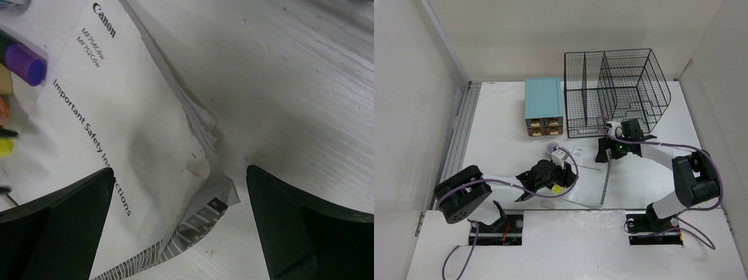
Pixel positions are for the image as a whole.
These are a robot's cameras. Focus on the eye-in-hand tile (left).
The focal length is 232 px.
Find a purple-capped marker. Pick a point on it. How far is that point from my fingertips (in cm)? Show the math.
Where the fingertips would meet: pixel (180, 171), depth ≈ 14.9 cm
Purple-capped marker: pixel (26, 64), depth ≈ 19.3 cm
Forward = object depth - fingertip depth = 19.3 - 14.9 = 4.4 cm
Right of the fingertips ≈ -13.2 cm
Down from the fingertips ≈ -8.5 cm
Total distance = √(forward² + right² + down²) = √(4.4² + (-13.2)² + (-8.5)²) = 16.3 cm
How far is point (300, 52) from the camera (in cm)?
12.1
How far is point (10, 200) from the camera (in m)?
0.305
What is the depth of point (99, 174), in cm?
12.9
